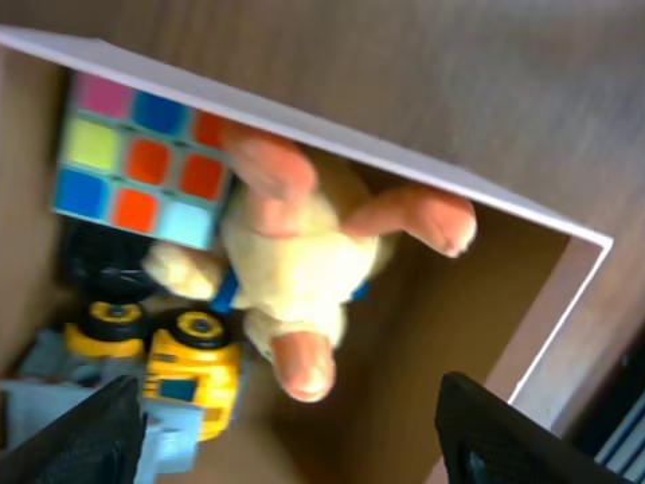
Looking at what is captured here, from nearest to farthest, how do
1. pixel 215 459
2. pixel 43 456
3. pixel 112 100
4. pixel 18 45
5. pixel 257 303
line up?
1. pixel 43 456
2. pixel 18 45
3. pixel 112 100
4. pixel 257 303
5. pixel 215 459

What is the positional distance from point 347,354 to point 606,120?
19.0 centimetres

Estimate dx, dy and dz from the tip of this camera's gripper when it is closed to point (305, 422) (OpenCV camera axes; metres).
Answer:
(-0.004, 0.080, 0.180)

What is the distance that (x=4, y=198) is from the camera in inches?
4.93

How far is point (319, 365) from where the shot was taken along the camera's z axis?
0.186 m

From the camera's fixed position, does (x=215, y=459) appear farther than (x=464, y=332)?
Yes

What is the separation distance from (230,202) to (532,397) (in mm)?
265

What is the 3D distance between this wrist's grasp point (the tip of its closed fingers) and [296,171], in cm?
6.1

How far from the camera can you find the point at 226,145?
0.417 ft

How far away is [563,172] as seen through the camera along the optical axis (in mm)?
246

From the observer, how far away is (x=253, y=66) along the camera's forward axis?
0.197m

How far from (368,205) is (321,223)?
0.057 feet

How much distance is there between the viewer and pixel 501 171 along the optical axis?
0.785 ft

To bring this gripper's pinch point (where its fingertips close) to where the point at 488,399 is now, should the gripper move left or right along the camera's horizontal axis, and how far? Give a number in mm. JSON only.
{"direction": "right", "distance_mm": 37}

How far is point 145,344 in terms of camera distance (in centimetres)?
20.6

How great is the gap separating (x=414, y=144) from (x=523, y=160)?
62 millimetres

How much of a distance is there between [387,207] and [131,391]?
0.094 metres

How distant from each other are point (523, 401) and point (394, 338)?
0.127 meters

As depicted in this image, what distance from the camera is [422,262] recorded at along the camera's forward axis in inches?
9.66

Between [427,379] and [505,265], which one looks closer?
[505,265]

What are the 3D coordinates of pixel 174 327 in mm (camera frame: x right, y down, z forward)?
(-74, 42, 212)

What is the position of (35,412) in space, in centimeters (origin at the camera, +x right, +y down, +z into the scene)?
(-11.9, 7.0, 17.1)

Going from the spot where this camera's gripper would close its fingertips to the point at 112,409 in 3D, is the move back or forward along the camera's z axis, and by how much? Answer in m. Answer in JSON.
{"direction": "back", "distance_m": 0.018}

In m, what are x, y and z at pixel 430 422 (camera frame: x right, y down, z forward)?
(0.047, 0.080, 0.195)

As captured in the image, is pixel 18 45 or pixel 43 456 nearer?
pixel 43 456

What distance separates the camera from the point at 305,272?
15.6 cm

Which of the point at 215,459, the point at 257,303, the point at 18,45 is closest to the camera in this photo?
the point at 18,45
